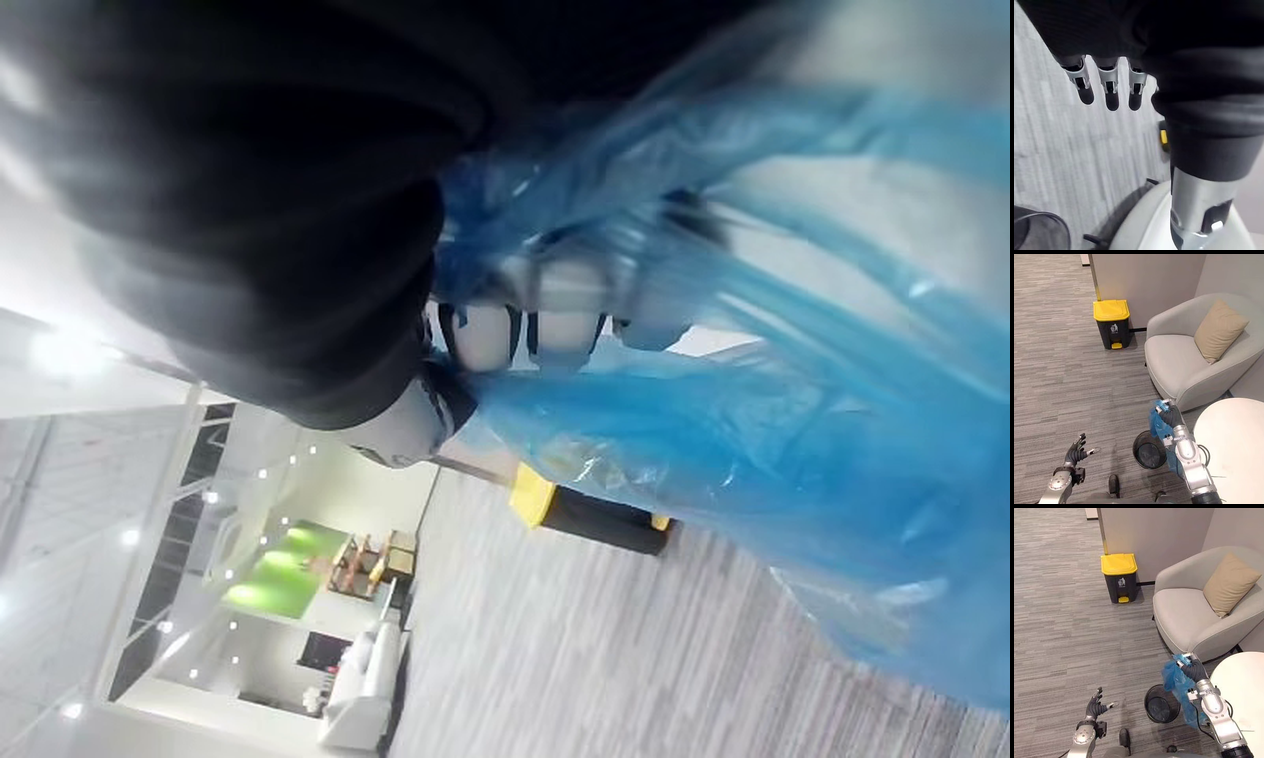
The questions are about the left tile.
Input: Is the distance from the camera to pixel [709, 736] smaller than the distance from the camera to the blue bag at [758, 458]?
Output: No.
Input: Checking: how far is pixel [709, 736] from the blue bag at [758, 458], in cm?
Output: About 120.5 cm.
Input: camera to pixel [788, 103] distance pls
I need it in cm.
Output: About 6.2 cm.
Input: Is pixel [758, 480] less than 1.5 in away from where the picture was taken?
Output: No.
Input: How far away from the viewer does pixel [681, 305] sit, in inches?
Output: About 3.3 in.
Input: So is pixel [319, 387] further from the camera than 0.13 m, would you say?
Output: No.
